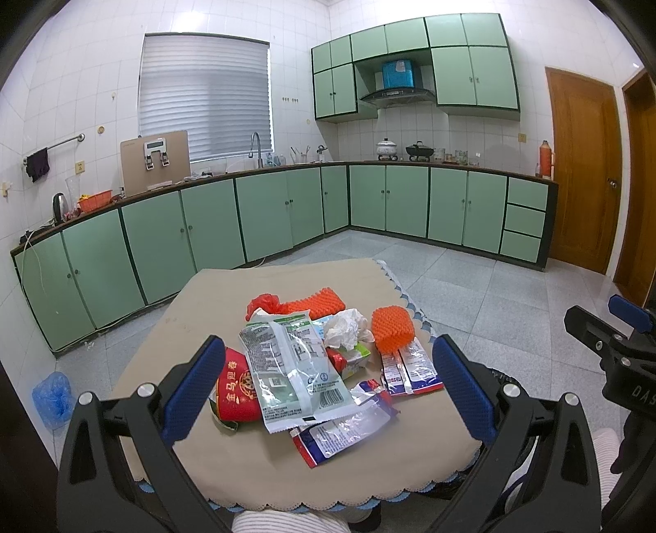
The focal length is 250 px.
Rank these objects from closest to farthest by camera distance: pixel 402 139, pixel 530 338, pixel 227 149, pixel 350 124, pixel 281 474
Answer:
pixel 281 474
pixel 530 338
pixel 227 149
pixel 402 139
pixel 350 124

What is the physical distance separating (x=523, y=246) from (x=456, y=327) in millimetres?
1220

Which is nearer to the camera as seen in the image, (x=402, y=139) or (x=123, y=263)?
(x=123, y=263)

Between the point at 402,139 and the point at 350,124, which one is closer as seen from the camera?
the point at 402,139

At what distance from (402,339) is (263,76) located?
289.3 centimetres

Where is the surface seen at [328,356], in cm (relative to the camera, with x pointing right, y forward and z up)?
(-0.3, 32.7, -11.7)

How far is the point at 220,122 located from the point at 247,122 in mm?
304

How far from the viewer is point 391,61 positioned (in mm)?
1985

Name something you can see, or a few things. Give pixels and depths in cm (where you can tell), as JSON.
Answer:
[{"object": "blue plastic bag", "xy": [53, 397]}, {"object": "red-and-blue sachet", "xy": [349, 427], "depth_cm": 25.3}, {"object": "clear plastic wrapper", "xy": [291, 365]}, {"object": "small table", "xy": [263, 472], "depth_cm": 20.7}, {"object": "striped sleeve", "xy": [287, 523]}, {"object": "red packet", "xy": [238, 393], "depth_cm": 25.1}]

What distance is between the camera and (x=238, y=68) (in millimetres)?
1821

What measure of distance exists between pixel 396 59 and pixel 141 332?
3315 millimetres

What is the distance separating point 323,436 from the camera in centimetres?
24.3

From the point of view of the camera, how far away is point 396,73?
2.010 m

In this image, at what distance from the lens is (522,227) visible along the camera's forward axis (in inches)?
64.65

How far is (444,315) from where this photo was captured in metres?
1.287

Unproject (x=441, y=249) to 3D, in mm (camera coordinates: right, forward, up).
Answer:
(1045, 2211, 189)

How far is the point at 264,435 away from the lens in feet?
0.830

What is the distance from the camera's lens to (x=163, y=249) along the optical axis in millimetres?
1408
